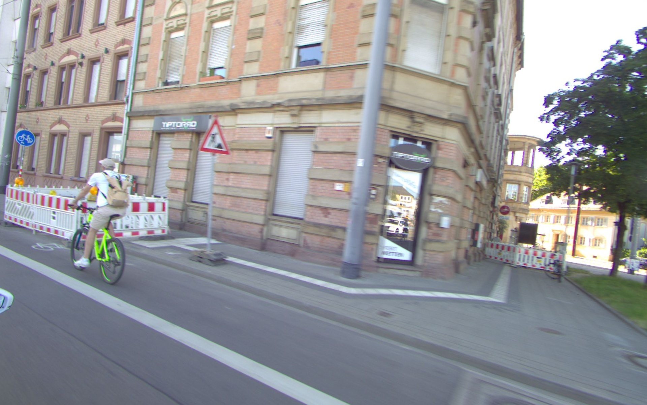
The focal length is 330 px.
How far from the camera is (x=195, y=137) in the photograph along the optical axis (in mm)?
11436

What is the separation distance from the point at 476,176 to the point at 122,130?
48.2ft

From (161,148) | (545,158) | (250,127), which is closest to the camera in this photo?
(250,127)

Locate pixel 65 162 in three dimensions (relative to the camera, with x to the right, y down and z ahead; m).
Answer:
(-12.32, -2.23, 15.82)

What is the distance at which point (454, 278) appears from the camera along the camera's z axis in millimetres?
9744

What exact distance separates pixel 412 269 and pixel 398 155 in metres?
2.71

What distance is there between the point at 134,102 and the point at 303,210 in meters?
9.10

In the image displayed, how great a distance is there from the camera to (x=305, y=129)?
896cm

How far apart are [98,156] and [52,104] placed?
5.60m

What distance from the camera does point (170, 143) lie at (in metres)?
12.4

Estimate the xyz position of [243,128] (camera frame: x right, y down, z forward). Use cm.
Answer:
(-245, -239, 998)

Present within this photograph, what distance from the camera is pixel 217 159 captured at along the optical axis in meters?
10.7

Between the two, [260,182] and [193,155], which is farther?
[193,155]

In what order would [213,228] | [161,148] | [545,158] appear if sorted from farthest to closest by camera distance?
1. [545,158]
2. [161,148]
3. [213,228]

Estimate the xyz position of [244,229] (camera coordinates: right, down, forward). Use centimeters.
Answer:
(-236, 51, 973)

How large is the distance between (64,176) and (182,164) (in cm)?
872

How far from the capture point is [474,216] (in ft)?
48.5

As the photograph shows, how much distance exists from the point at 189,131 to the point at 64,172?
906 centimetres

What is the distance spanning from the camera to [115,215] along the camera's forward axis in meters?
4.92

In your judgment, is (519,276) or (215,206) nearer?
(215,206)

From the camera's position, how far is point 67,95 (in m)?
16.4

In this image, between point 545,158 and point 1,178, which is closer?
point 1,178

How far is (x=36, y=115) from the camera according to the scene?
58.5 ft
